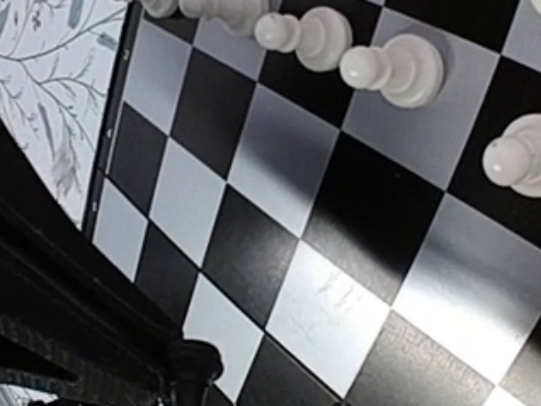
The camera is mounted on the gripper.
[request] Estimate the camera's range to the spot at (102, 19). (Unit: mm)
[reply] The camera is separated from the spot at (102, 19) by 243 millimetres.
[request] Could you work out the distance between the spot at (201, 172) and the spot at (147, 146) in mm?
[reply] Taking depth into account, the spot at (201, 172) and the spot at (147, 146) are 31 millimetres apart.
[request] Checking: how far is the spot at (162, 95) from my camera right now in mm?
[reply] The range from the camera to the spot at (162, 95) is 189 millimetres.
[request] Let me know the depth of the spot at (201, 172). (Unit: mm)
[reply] In camera coordinates, the spot at (201, 172) has a depth of 178 millimetres.
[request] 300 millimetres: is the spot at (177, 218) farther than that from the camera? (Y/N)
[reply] N
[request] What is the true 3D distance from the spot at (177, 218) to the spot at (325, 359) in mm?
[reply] In the real scene, the spot at (177, 218) and the spot at (325, 359) are separated by 70 millimetres, point to point.
